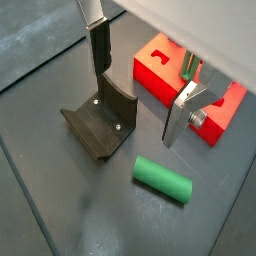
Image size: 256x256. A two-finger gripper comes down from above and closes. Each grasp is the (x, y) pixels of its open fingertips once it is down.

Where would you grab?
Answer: [[156, 199], [163, 166]]

